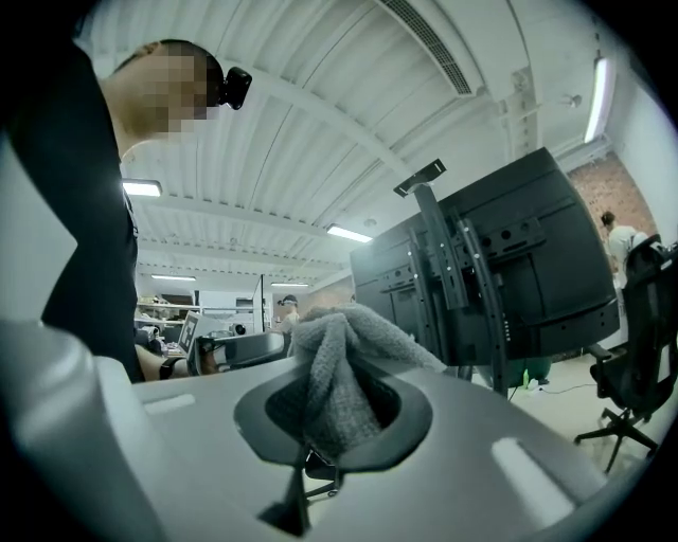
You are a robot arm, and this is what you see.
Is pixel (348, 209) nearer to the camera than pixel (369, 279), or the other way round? Pixel (369, 279).
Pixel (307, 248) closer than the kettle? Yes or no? Not found.
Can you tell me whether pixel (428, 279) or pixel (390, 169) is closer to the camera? Pixel (428, 279).
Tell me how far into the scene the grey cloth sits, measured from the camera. 8.6 cm.
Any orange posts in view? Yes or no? No.
